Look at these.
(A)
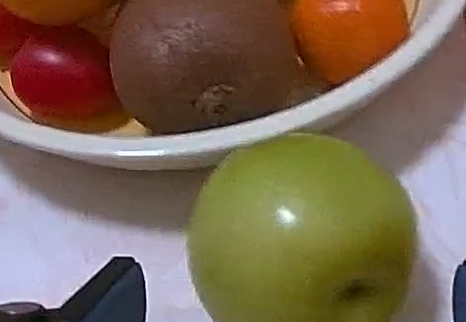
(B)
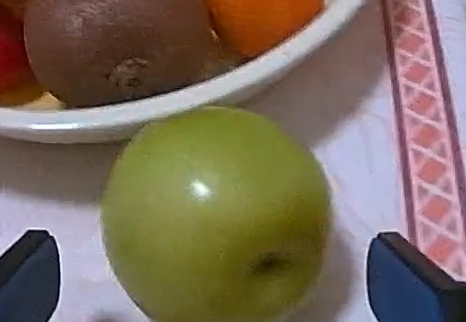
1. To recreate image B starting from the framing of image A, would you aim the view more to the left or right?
right
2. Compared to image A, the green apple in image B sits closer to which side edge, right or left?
left
